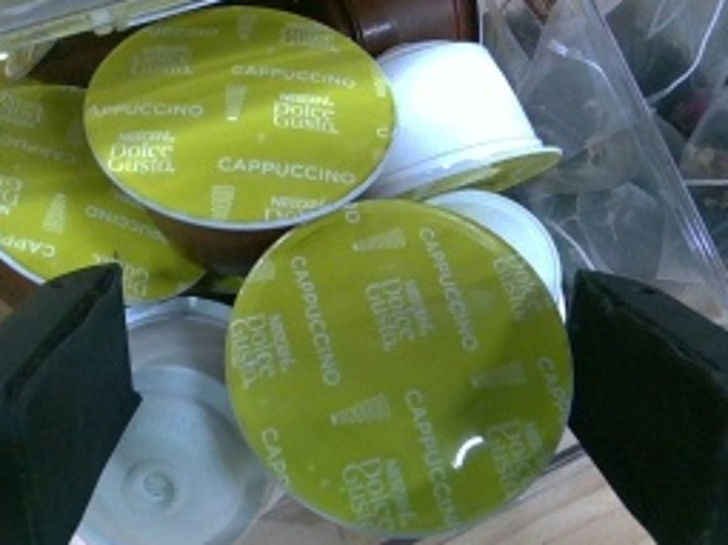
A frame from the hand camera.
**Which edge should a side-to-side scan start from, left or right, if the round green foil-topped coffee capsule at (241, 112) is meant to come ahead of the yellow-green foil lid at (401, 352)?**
Left.

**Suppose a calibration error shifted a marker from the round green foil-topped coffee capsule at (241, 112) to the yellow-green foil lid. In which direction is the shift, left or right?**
Right.

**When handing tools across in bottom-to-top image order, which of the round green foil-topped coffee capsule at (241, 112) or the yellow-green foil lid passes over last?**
The round green foil-topped coffee capsule.

